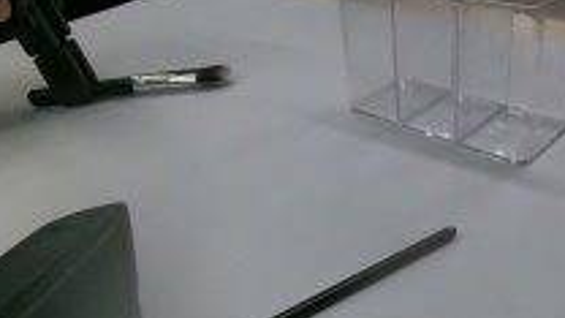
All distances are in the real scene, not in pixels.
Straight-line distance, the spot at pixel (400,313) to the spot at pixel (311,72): 25.4 cm.
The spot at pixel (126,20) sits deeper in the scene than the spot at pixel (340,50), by 14.6 cm.
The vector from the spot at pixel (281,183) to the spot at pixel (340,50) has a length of 19.1 cm.
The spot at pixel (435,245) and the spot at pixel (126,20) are 46.3 cm apart.
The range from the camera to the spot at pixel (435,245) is 25.4 cm.
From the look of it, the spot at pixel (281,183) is 31.9 cm from the camera.
